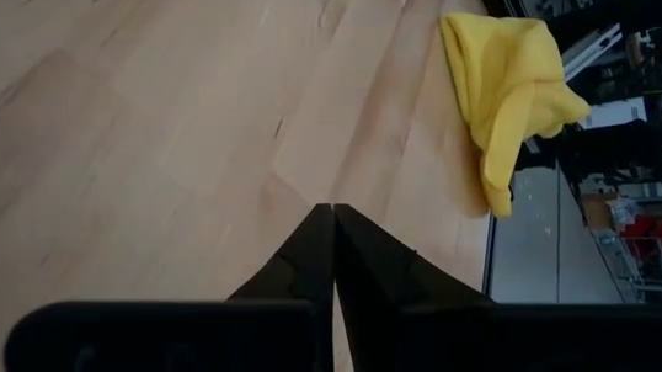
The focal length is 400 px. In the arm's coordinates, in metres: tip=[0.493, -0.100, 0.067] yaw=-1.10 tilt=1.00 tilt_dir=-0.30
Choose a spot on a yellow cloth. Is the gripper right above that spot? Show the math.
Yellow cloth: pixel (519, 101)
Spot straight below the gripper: (198, 239)
Error right in the image ≈ 0.261 m
Error up in the image ≈ 0.125 m
Image right, in the arm's axes = (cos(yaw), sin(yaw)) = (cos(-1.10), sin(-1.10)) = (0.454, -0.891)
Image up, in the arm's axes = (-sin(yaw), cos(yaw)) = (0.891, 0.454)
Move = error right × image right + error up × image up = 0.261 × (0.454, -0.891) + 0.125 × (0.891, 0.454) = (0.230, -0.176) m
Goal = tip + move = (0.493, -0.100) + (0.230, -0.176) = (0.723, -0.276) m
Distance to move = √(0.230² + (-0.176)²) = 0.290 m
Lined up (within 0.02 m)? 0.290 ≥ 0.02, so no
